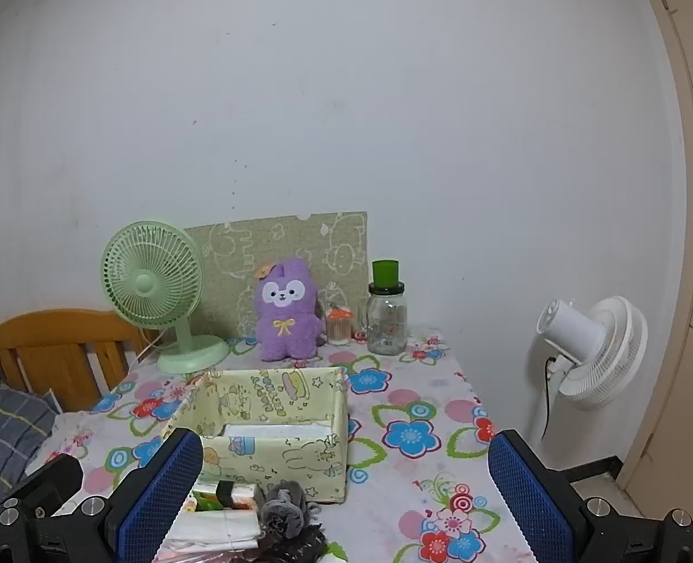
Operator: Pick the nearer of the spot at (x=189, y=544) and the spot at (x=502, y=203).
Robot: spot at (x=189, y=544)
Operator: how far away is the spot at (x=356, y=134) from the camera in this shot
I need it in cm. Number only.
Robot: 72.5
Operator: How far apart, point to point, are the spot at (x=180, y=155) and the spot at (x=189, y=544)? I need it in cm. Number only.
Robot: 78.3
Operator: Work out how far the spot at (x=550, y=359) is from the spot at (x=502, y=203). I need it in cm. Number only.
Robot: 38.7
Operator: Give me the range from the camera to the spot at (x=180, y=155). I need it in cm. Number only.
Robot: 72.3
